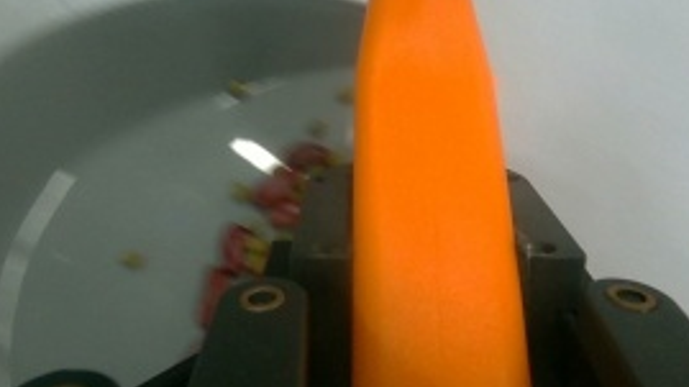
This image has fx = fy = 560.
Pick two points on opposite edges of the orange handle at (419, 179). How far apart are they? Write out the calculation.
True size: about 2.3 cm
Edge pixels: (354, 179), (505, 179)
Size in the image = 505 - 354 = 151 px
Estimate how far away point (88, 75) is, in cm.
16.8
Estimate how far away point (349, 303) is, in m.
0.079
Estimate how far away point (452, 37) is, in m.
0.092
